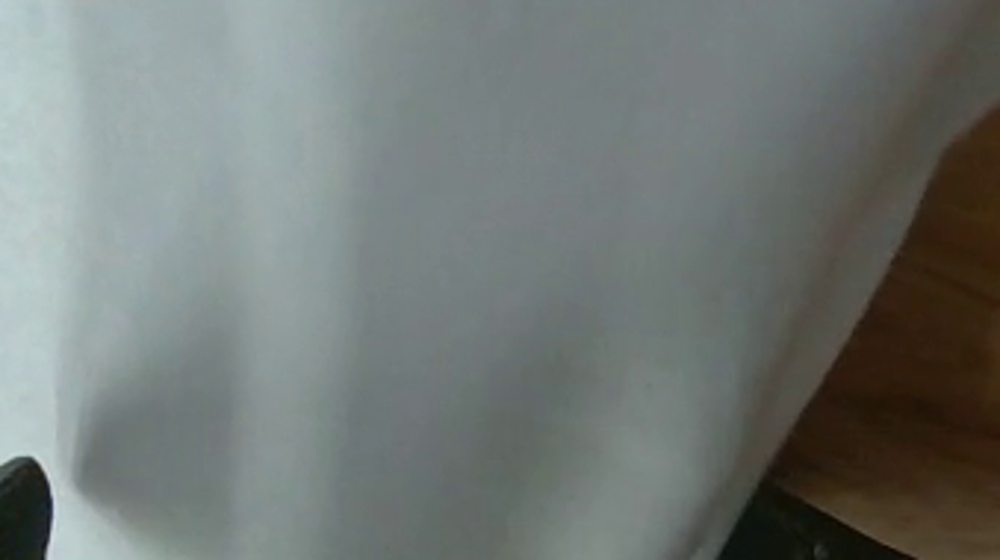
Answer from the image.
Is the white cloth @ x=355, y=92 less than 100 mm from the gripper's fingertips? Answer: Yes.
